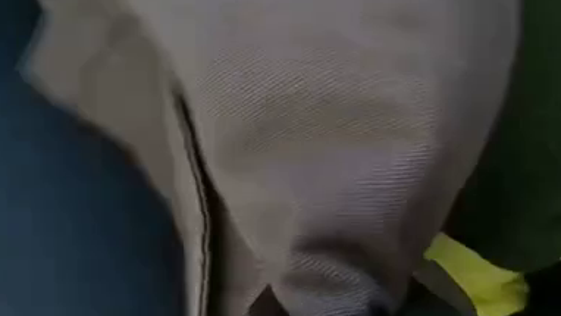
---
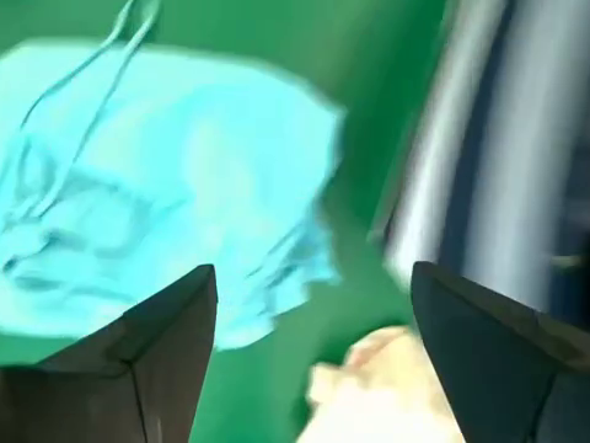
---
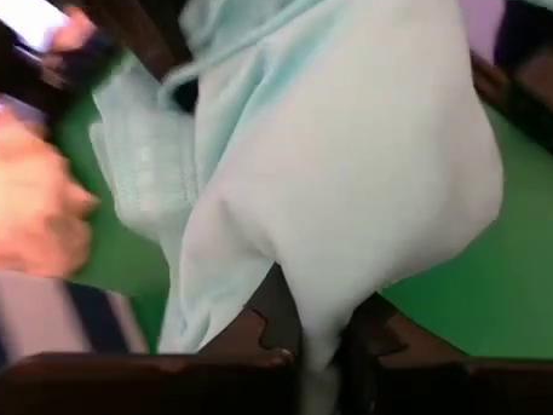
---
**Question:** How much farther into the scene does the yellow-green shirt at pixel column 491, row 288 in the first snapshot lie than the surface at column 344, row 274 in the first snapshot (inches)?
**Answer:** Just about 7.7 inches.

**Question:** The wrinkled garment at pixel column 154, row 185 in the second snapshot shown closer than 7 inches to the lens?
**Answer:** No.

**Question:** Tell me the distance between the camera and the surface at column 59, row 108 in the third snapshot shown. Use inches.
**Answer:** Looks like 20.8 inches.

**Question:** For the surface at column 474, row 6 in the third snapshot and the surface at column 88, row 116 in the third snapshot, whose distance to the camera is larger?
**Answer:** The surface at column 88, row 116 in the third snapshot, I'd say.

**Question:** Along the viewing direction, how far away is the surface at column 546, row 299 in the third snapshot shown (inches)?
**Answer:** Somewhere near 10.1 inches.

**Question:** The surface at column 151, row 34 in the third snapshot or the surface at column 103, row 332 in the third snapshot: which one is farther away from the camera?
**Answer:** The surface at column 103, row 332 in the third snapshot is further away.

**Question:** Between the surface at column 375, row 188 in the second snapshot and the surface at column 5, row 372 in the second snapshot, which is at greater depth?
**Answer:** The surface at column 375, row 188 in the second snapshot is the more distant one.

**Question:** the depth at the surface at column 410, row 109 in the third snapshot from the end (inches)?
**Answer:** 3.3 inches from the camera.

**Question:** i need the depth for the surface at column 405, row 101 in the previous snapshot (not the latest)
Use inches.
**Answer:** Its depth is about 14.5 inches.

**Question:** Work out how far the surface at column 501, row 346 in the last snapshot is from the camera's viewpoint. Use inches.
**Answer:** About 10.3 inches from the camera.

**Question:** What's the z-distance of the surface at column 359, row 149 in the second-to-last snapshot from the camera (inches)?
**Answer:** Estimated at 14.5 inches.

